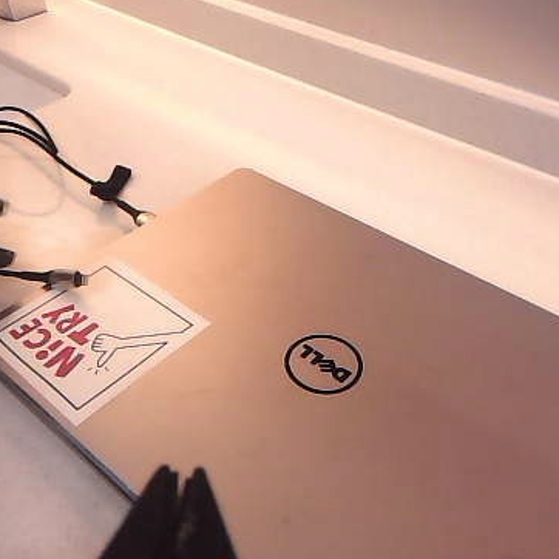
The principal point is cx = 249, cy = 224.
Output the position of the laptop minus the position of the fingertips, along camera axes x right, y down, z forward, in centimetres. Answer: (8.0, 5.9, 23.6)
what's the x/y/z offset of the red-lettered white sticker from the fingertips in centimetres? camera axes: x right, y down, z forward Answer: (-8.0, 2.6, 28.2)
